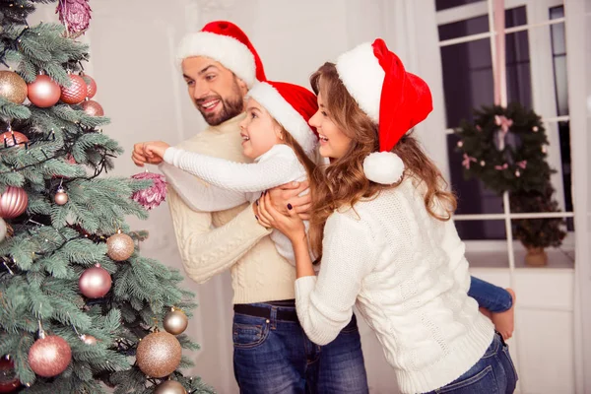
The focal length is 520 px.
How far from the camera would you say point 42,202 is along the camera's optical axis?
110 centimetres

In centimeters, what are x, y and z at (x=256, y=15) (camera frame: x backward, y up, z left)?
(-292, 103, 22)

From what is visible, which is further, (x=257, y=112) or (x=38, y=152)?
(x=257, y=112)

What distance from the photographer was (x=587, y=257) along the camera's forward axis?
2602 mm

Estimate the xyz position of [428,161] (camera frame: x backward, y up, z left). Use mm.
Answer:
(-1477, 103, -382)

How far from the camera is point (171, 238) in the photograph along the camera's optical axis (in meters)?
2.61

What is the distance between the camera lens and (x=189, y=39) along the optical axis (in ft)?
6.14

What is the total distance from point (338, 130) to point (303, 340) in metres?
0.65

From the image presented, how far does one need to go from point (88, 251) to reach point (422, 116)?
3.00ft

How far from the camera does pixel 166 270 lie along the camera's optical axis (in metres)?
1.24

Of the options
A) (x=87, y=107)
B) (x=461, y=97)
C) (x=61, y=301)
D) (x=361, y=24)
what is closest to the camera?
(x=61, y=301)

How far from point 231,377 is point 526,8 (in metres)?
2.76

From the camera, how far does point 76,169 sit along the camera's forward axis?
1.07 meters

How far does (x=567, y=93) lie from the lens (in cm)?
288

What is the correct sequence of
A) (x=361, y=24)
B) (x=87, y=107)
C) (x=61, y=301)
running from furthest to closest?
1. (x=361, y=24)
2. (x=87, y=107)
3. (x=61, y=301)

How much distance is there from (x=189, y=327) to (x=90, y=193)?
5.56 ft

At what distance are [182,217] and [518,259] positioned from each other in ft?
7.26

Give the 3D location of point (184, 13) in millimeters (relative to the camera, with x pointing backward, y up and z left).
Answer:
(-2721, 970, 585)

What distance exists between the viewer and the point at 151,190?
1.29 metres

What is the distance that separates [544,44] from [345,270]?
2455 millimetres

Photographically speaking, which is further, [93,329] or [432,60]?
[432,60]

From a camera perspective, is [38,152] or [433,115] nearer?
[38,152]

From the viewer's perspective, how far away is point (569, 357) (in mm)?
2729
